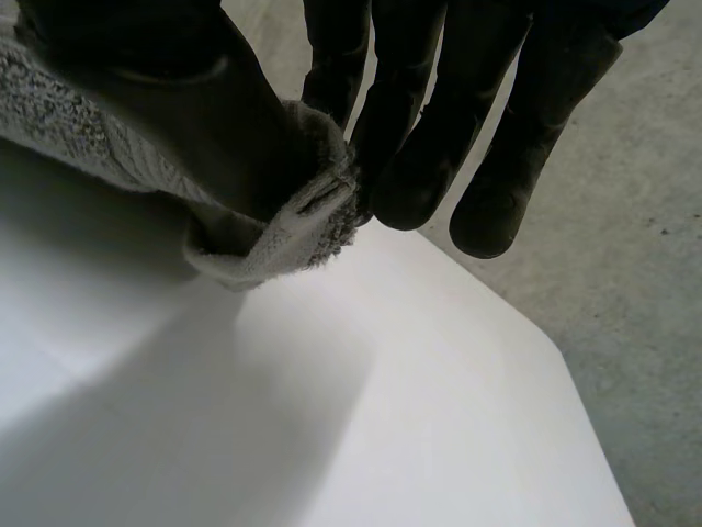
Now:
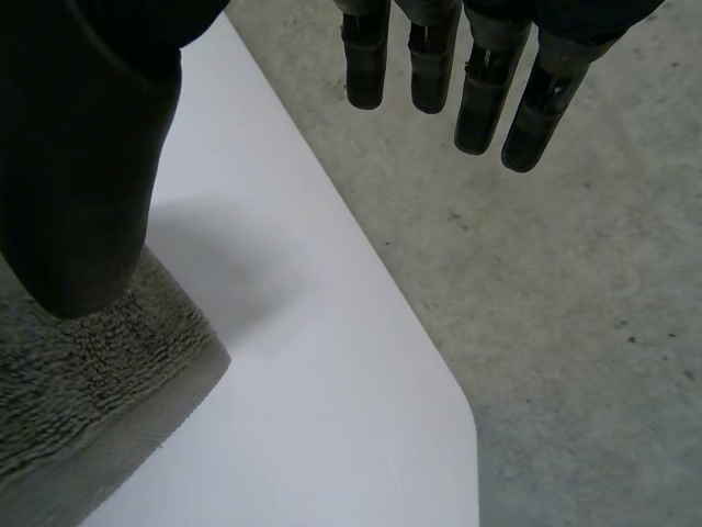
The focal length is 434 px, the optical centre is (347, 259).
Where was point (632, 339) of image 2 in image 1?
[664, 232]
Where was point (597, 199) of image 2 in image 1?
[586, 130]
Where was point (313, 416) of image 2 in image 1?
[425, 340]
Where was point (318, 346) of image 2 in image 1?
[410, 300]
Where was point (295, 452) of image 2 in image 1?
[423, 358]
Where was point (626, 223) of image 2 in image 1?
[619, 139]
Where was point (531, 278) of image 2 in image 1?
[558, 212]
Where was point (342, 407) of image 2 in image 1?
[443, 335]
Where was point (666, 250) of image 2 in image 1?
[661, 149]
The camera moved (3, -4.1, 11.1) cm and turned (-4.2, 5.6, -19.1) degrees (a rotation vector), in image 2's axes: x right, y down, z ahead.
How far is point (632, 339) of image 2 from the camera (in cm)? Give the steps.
Match in image 1: (664, 232)
Lens distortion: small
Without the rotation = (664, 232) rotated by (4.2, -5.6, 19.1) degrees = (600, 295)
Parallax in y = 295 - 339 = -44 px
Pixels from centre = 295 - 259 = 36 px
Depth = (focal length × move down - pixels from centre × move ahead) / parallax = (434 × (-4.1) - 36 × 11.1) / (-44) = (-1779.4 - 399.6) / (-44) = -2179 / (-44) = 49.5 cm
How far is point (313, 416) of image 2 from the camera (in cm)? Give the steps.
Match in image 1: (425, 340)
Lens distortion: small
Without the rotation = (425, 340) rotated by (4.2, -5.6, 19.1) degrees = (357, 321)
Parallax in y = 321 - 416 = -95 px
Pixels from centre = 321 - 259 = 62 px
Depth = (focal length × move down - pixels from centre × move ahead) / parallax = (434 × (-4.1) - 62 × 11.1) / (-95) = (-1779.4 - 688.2) / (-95) = -2467.6 / (-95) = 26.0 cm
